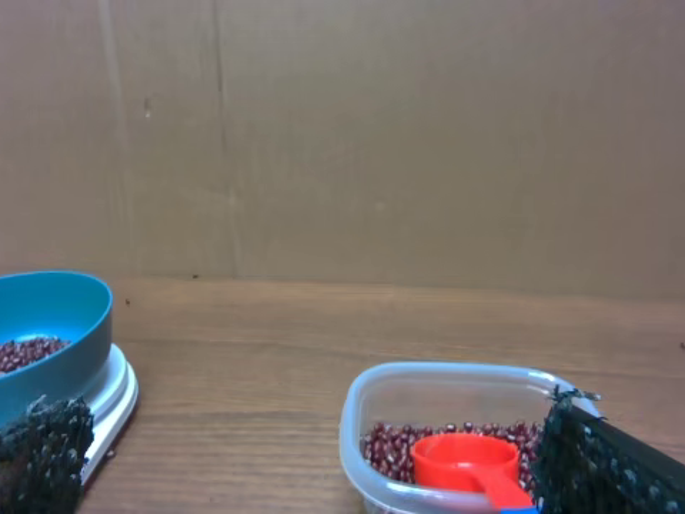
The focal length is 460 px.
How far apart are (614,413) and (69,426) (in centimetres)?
43.4

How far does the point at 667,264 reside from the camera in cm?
58.3

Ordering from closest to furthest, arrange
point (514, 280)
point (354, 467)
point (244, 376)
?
1. point (354, 467)
2. point (244, 376)
3. point (514, 280)

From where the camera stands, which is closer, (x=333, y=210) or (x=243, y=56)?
(x=243, y=56)

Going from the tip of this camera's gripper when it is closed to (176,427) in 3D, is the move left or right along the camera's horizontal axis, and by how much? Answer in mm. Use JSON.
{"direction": "left", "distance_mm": 133}

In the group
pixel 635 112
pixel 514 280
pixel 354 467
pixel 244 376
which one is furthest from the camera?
pixel 514 280

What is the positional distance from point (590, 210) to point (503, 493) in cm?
43.2

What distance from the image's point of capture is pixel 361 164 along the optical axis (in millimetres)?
565

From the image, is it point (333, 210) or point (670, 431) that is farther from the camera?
point (333, 210)

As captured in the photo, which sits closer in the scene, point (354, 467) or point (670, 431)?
point (354, 467)

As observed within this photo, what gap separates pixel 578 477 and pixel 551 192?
0.53 meters

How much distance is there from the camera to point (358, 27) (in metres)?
0.51

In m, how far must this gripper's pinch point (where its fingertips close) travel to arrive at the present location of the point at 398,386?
0.25

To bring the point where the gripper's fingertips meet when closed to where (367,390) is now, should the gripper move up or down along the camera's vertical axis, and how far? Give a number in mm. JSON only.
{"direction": "down", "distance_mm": 57}

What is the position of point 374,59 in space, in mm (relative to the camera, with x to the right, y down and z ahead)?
(36, -221, 519)

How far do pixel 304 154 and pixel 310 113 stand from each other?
0.05 meters

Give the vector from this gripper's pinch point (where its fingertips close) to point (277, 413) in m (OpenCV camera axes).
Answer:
(-0.051, 0.099, 0.299)

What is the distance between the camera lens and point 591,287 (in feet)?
1.98

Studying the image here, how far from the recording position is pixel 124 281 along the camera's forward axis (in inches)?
24.67

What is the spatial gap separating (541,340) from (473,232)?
0.15 meters

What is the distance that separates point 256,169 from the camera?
0.58 meters

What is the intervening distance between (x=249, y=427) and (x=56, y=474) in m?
0.32

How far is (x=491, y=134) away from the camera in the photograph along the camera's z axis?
0.54m

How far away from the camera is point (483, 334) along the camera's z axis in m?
0.51

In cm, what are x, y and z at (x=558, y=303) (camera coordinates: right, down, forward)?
(26.4, 5.7, 57.9)

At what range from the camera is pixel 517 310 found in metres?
0.56

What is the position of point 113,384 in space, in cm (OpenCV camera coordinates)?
(-18.5, 10.3, 36.5)
